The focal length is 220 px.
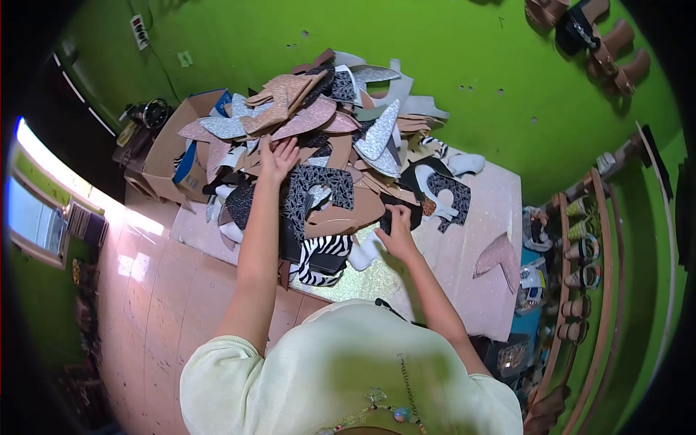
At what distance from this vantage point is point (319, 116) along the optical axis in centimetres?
51.0

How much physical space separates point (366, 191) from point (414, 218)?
6.10 inches

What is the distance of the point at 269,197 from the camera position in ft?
1.330

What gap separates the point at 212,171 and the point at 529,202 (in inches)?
46.09

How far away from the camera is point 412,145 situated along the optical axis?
0.659m

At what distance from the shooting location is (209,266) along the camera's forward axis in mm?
1274

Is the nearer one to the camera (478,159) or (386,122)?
(386,122)

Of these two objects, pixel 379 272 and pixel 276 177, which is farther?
pixel 379 272

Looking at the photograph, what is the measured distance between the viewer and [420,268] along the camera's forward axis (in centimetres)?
43.3

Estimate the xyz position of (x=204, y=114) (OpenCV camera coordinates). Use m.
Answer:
(-0.640, -0.432, 0.728)

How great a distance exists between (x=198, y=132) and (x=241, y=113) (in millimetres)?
148

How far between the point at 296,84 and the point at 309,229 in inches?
15.67

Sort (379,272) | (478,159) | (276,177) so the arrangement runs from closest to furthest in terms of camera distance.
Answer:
(276,177) → (379,272) → (478,159)

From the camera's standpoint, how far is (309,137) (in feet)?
1.786

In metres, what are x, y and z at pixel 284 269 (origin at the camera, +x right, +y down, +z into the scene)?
(-0.179, 0.143, 0.553)

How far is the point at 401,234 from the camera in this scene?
0.472m

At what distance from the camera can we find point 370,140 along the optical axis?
1.856 feet

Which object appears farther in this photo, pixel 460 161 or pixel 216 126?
pixel 460 161

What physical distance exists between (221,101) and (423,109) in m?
0.638

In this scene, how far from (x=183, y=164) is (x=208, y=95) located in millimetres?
426

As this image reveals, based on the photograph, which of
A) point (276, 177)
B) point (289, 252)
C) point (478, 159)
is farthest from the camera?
point (478, 159)

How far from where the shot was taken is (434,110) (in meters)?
0.582

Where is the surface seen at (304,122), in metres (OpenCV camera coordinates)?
(-0.122, -0.230, 0.510)
